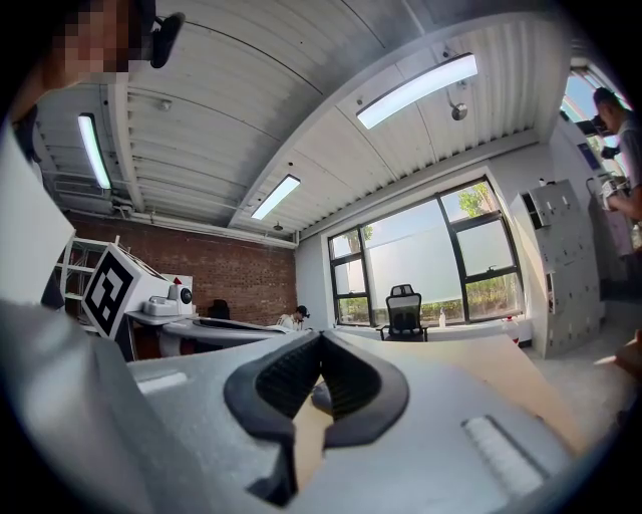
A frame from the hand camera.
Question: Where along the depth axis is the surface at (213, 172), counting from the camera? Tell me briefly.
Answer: It's about 1.76 m away.

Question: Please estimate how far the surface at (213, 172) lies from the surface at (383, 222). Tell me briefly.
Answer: 3.18 m

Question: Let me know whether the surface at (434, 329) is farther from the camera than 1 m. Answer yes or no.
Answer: yes

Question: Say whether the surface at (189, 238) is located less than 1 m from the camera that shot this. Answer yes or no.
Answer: no

